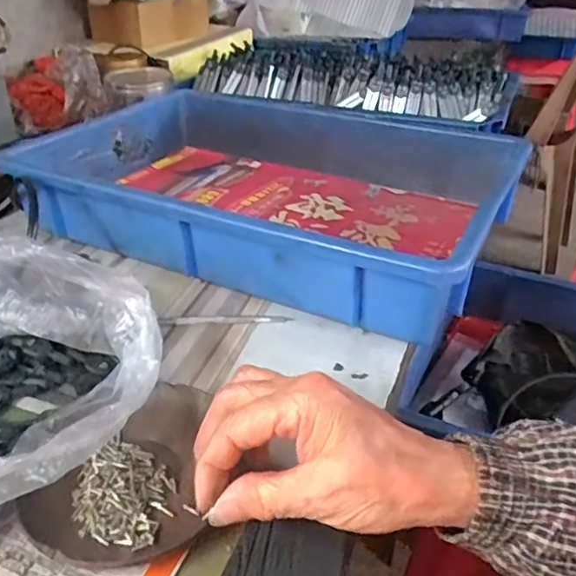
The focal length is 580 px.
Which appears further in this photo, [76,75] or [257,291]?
[76,75]

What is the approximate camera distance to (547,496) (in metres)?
0.27

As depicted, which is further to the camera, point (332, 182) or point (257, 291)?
point (332, 182)

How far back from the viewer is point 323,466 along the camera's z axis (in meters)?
0.26

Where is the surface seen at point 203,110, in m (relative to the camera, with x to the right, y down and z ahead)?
(-0.105, -0.221, 0.724)

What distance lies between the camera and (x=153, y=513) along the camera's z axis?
293 mm

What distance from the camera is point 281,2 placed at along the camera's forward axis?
1148 mm

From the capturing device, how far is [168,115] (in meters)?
0.72

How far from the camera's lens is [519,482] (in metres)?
0.27

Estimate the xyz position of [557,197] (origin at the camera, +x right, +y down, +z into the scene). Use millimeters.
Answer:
(767, -258, 1656)

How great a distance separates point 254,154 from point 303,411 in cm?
52.2

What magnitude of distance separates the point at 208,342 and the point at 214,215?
9.4 cm

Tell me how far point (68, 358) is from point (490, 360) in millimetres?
407

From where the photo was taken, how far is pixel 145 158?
69.4cm

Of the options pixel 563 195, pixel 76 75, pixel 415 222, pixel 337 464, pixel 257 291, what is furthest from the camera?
pixel 563 195

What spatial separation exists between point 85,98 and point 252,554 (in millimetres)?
638

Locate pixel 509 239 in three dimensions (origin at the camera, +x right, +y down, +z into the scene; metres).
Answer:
(0.789, -0.174, 2.074)

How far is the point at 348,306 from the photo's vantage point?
427 mm

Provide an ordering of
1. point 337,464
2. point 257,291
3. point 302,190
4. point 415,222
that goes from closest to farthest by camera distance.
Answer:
point 337,464
point 257,291
point 415,222
point 302,190

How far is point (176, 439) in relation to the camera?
0.33 meters

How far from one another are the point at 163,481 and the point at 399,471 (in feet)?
0.42

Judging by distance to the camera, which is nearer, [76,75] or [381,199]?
[381,199]

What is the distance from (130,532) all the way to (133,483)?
29mm
